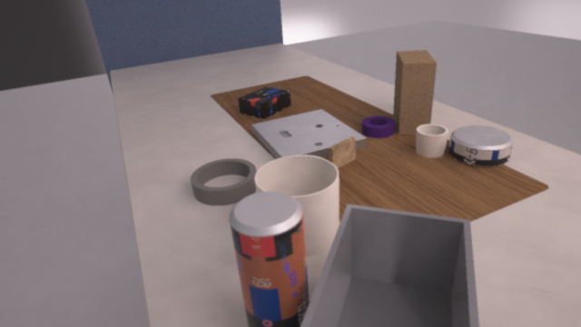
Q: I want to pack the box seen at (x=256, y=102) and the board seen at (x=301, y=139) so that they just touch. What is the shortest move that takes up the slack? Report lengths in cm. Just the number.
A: 5.2
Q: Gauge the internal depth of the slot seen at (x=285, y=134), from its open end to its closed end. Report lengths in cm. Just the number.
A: 0.5
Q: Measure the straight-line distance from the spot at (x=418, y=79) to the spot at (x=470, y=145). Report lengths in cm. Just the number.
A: 14.5
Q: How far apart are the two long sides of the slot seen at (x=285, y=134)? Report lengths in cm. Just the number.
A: 1.6
